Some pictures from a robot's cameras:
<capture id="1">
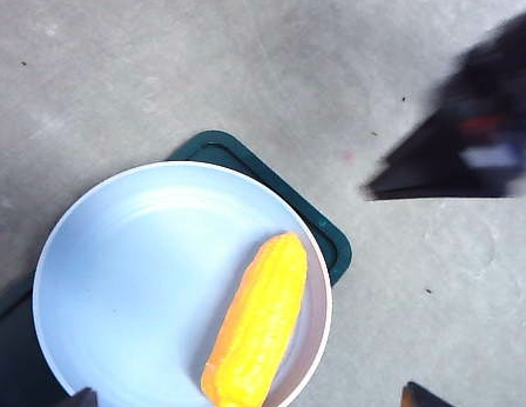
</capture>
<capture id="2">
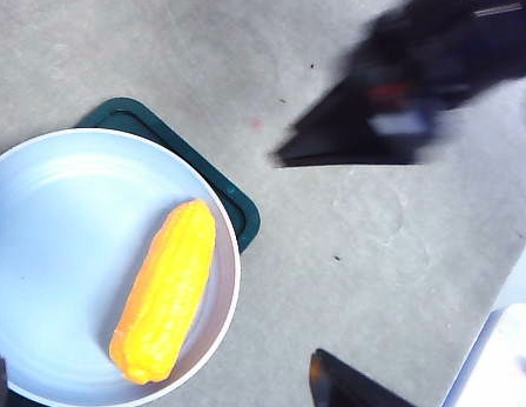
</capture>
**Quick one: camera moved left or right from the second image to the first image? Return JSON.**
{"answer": "left"}

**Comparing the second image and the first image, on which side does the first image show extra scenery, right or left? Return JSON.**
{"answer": "left"}

